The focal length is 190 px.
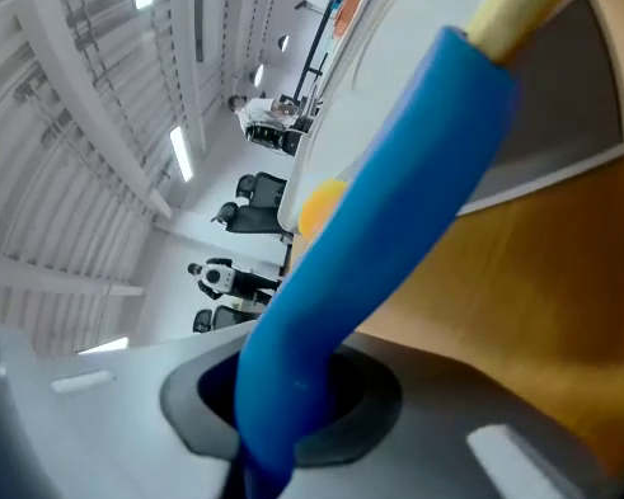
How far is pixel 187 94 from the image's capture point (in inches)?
82.58

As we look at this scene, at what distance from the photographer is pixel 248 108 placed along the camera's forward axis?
5.043 feet

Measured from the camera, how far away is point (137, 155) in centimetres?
177.7

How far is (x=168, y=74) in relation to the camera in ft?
5.186

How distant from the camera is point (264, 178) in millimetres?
1800

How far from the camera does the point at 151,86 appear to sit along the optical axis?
1.438 m

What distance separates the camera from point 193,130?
279.8cm

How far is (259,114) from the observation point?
1559mm

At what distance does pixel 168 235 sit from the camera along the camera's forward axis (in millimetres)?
2926
